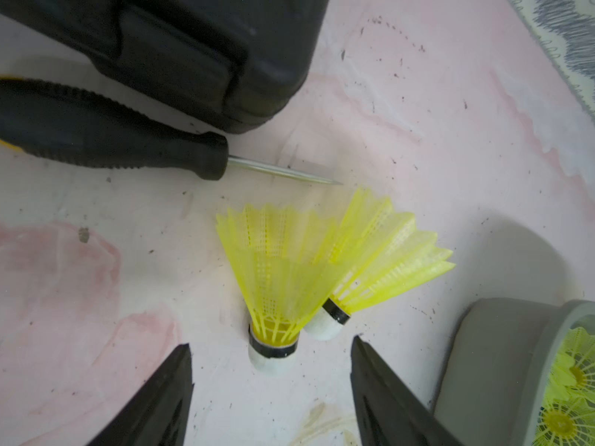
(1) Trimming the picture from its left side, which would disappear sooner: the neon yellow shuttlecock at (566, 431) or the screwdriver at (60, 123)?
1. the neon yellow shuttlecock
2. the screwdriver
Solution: 2.
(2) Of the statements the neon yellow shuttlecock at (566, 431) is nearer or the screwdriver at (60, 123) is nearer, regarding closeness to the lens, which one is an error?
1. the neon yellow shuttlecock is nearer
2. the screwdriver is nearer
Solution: 1.
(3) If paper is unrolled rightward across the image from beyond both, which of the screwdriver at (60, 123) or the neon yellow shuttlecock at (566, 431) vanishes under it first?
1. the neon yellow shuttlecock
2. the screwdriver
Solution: 2.
